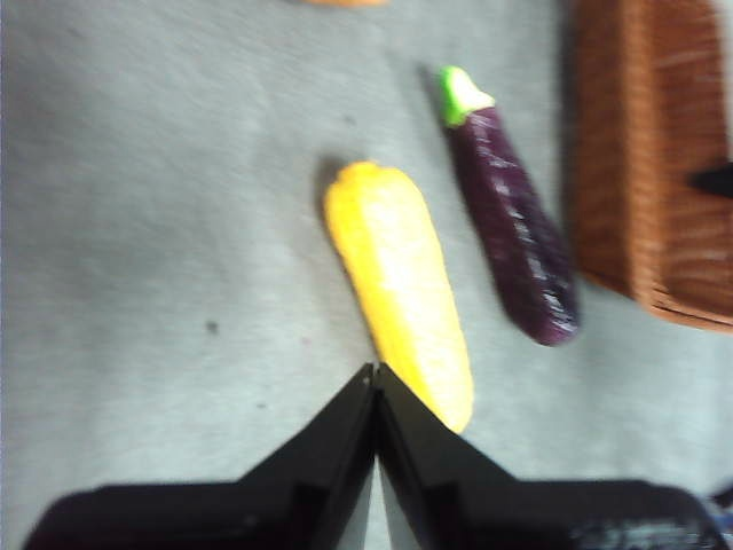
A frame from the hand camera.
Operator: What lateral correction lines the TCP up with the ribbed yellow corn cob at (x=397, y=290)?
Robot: 1.0 centimetres right
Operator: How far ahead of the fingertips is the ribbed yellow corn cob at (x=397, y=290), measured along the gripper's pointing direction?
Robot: 9.4 centimetres
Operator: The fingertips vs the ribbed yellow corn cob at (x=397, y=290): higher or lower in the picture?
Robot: lower
